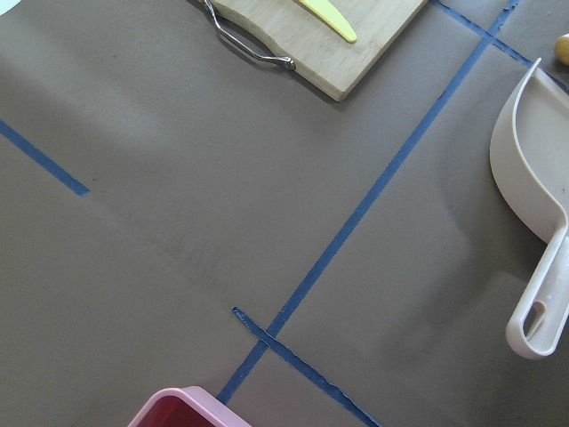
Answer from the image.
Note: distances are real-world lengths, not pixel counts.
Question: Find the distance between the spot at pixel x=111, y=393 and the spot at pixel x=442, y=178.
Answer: 35.2 cm

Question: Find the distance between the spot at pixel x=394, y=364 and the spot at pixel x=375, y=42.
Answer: 31.4 cm

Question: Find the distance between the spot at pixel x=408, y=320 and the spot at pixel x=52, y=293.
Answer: 30.6 cm

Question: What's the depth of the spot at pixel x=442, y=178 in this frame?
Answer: 40.6 cm

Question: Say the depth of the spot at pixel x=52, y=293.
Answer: 34.6 cm

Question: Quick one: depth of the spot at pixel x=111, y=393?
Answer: 33.0 cm

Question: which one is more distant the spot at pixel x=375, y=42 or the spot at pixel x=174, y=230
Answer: The spot at pixel x=375, y=42

